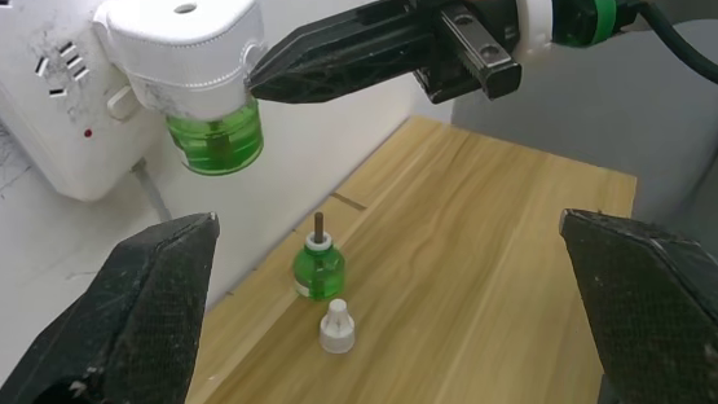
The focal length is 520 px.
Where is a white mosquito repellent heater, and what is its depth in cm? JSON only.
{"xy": [181, 26], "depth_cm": 19.7}
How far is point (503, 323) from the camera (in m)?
0.423
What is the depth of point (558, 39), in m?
0.230
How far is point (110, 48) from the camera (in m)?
0.216
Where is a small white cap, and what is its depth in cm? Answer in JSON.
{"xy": [338, 326], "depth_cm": 38.2}
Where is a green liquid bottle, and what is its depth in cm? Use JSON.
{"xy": [217, 136], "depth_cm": 22.7}
